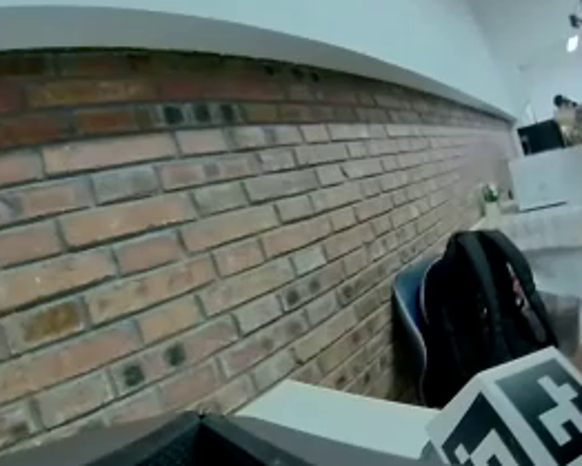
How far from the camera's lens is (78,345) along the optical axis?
39.3 centimetres

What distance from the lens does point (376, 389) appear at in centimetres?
90.9

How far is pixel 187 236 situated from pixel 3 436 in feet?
1.407

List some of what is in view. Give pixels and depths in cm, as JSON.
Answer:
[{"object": "brick wall", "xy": [29, 271], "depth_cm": 36.4}]

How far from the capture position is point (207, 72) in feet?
2.253

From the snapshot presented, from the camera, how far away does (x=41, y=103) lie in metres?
0.416

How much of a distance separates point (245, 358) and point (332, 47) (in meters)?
0.747

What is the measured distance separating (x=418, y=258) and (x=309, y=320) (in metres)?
0.646

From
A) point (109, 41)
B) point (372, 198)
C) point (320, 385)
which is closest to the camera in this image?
point (109, 41)

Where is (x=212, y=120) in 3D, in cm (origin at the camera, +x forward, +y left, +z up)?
(66.7, 15.4, 23.5)

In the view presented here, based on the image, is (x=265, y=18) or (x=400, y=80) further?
(x=400, y=80)

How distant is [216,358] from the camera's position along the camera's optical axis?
0.558 meters

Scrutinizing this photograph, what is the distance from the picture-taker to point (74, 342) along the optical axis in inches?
15.33

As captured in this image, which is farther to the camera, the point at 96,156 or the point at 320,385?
the point at 320,385

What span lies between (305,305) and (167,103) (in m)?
0.514

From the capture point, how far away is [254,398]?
1.969ft

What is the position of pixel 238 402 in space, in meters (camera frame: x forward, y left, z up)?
(0.573, 0.084, -0.314)

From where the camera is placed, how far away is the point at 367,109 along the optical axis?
118.2 cm
